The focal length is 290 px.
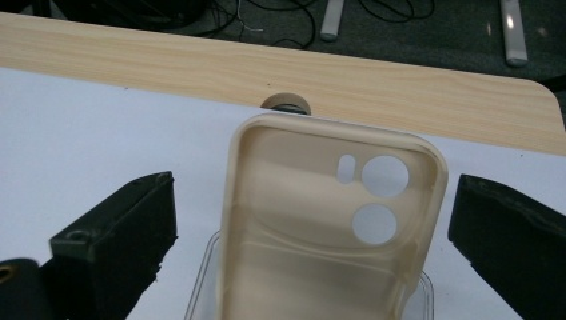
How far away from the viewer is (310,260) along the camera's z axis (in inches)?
5.21

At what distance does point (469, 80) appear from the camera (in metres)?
0.287

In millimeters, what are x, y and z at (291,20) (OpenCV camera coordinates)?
(36, -551, 1144)

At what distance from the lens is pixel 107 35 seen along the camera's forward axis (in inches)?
12.77

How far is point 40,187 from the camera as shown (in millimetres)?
233

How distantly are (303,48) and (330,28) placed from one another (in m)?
0.132

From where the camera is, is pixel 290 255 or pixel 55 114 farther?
pixel 55 114

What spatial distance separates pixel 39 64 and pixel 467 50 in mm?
1283

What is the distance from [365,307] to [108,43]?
0.354m

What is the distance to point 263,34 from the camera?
1121mm

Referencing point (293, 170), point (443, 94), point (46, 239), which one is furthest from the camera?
point (443, 94)

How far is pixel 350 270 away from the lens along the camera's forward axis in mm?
131

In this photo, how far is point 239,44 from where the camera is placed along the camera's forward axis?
31.6 cm

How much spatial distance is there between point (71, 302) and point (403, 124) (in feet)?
0.889

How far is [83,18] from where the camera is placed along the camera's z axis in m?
1.008

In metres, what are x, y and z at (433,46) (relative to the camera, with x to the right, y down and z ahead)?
(0.573, -0.433, 1.096)

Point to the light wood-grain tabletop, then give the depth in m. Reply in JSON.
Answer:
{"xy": [200, 67], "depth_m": 0.298}

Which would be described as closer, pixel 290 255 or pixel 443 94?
pixel 290 255
